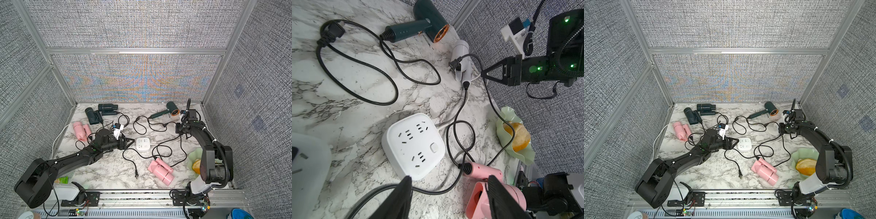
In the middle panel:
Q1. The surface at 321,29 further away than the surface at 322,90? (Y/N)
A1. Y

Q2. The surface at 455,17 further away than the surface at 525,131? (Y/N)
A2. Y

Q3. The surface at 454,49 further away than the surface at 461,127? (Y/N)
A3. Y

Q4. I'd like the distance from the camera to the surface at 542,38. [inches] Digits only.
A4. 18.6

Q5. Can you estimate how far the surface at 321,29 is from the surface at 461,127 (inches)? Digits only.
A5. 13.3

